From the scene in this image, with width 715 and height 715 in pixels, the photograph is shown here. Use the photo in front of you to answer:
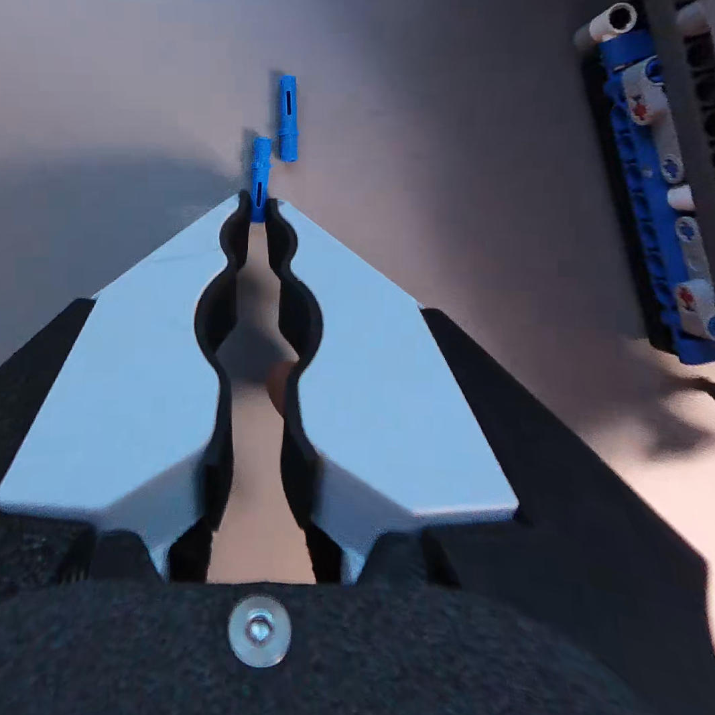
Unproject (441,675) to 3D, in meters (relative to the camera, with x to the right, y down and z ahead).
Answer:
(0.006, 0.026, 0.055)

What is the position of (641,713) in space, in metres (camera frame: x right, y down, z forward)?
(0.022, 0.028, 0.056)

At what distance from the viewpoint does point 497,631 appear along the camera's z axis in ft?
0.19

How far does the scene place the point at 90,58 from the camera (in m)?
0.13

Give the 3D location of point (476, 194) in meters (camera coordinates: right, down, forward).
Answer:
(0.034, -0.049, 0.159)

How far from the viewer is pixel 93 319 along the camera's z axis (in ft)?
0.28

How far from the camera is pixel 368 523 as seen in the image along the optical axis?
7.5 centimetres

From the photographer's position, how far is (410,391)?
0.08 m

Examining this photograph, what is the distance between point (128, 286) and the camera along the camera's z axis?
92mm

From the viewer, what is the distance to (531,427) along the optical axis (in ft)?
0.27

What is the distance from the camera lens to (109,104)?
0.13 metres

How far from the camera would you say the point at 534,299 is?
0.17 meters
